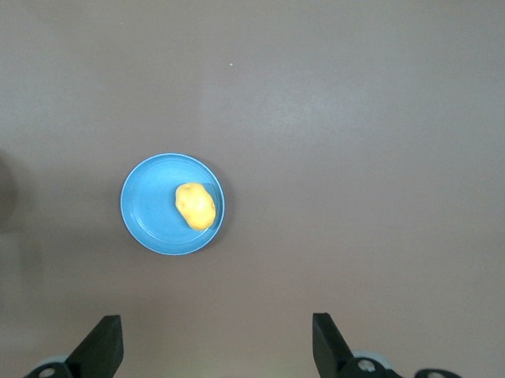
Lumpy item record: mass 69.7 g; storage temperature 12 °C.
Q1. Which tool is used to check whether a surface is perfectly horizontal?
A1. A spirit level

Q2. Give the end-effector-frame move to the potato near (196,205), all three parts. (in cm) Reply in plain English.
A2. 6.3 cm to the left, 0.4 cm up and 43.1 cm forward in the gripper frame.

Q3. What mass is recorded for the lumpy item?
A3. The recorded mass of the lumpy item is 69.7 g.

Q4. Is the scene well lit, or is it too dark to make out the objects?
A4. It is well lit.

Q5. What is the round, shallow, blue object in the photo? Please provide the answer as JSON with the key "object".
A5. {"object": "plate"}

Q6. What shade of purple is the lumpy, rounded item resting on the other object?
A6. The lumpy item is not purple; it is yellow.

